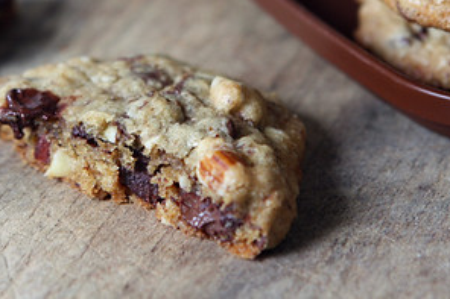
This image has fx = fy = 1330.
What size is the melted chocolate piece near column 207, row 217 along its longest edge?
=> About 0.011 meters.
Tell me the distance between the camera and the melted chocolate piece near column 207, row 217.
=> About 0.222 meters.
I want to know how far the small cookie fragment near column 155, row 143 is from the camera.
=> About 0.227 meters.
